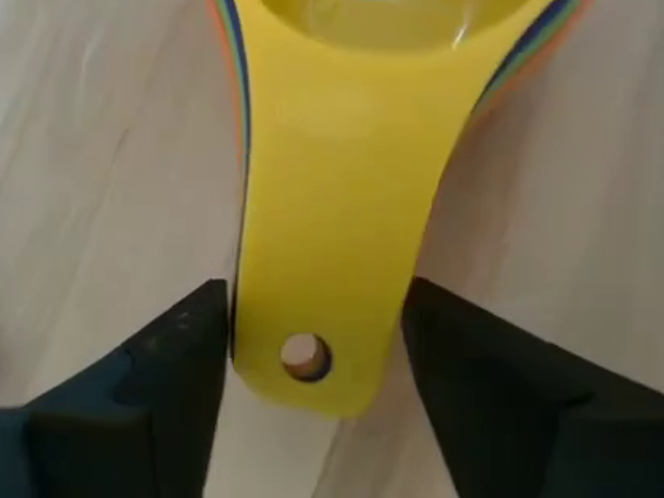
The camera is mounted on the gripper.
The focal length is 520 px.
- In the wrist camera image, what side-to-side and up-down translation aligns the tool tip with the yellow plastic measuring cup? Answer in centimeters.
- 1.7 cm right, then 5.7 cm up
- From the fingertips, how far forward (along the gripper axis) is the yellow plastic measuring cup? Answer in centimeters.
- approximately 2.8 cm
